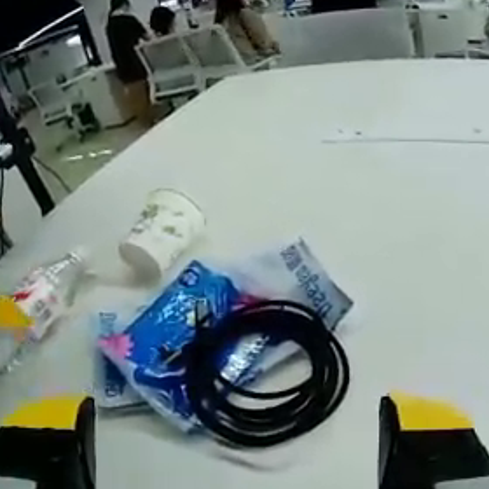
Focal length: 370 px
The cup at 172,220 measures 6.0 cm across.
A ruler laid along the cup at 172,220 would read about 9.5 cm.
The depth of the cup at 172,220 is 38.8 cm.
The depth of the bottle at 44,294 is 34.3 cm.
